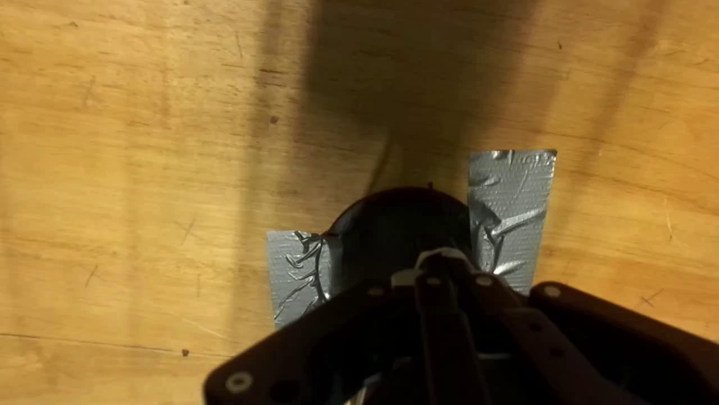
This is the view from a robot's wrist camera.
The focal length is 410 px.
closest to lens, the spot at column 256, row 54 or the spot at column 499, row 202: The spot at column 256, row 54
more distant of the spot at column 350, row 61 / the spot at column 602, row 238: The spot at column 602, row 238
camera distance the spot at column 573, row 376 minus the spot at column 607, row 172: -15.6 cm
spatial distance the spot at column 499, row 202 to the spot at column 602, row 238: 7.2 cm
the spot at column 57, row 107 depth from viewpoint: 20.5 cm
